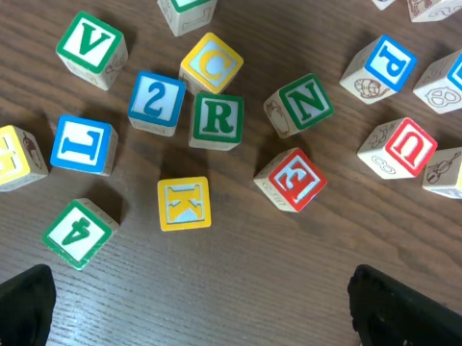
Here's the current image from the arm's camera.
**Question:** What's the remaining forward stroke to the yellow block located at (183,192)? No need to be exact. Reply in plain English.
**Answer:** About 4 in along the axis.

